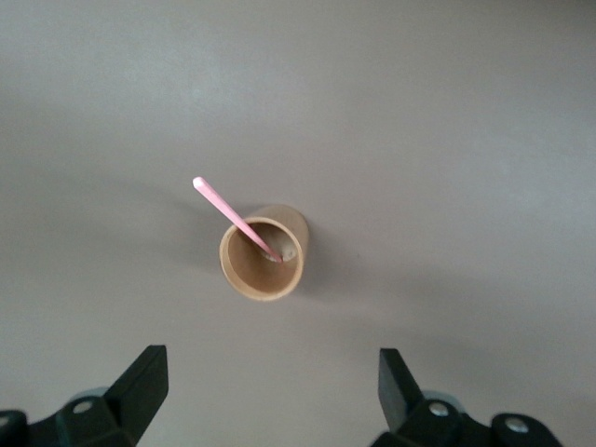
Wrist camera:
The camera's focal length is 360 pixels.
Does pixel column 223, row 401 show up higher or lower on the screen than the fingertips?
Lower
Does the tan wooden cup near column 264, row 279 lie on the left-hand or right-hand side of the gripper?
Left
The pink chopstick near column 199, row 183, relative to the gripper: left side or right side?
Left
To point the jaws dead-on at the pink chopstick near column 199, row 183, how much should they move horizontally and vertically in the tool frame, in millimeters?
Left 59 mm, up 78 mm
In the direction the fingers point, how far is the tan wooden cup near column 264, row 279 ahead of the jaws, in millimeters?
232 mm
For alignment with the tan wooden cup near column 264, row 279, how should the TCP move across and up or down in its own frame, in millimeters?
Left 27 mm, down 28 mm
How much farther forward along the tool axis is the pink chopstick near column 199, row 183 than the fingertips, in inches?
4.0 in
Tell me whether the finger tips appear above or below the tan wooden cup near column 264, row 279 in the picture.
Below
